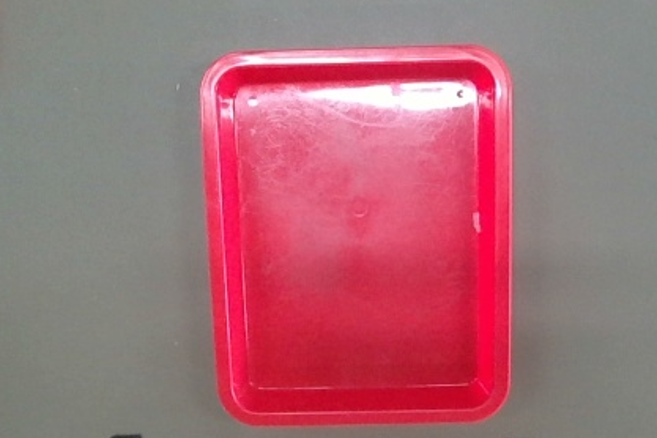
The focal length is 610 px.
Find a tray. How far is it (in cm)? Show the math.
Location: (360, 164)
Endpoints: (354, 48), (364, 423)
Size in the image = √((364 - 354)² + (423 - 48)²) = 375 px
Actual size ≈ 33.8 cm
Depth = focal length × actual size / size in the image = 610 × 33.8 / 375 = 55.0 cm
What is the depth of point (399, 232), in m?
0.567
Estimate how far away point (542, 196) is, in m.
0.563
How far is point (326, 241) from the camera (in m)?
0.569
